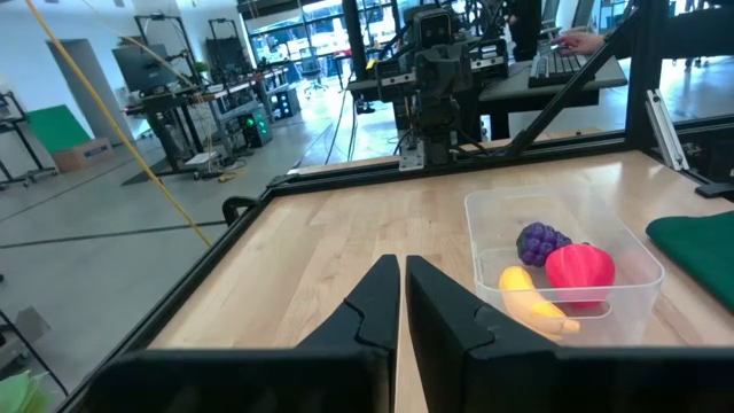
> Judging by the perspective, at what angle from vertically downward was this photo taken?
~65 deg
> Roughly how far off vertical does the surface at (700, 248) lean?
~85 deg
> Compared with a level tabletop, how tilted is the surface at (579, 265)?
~30 deg
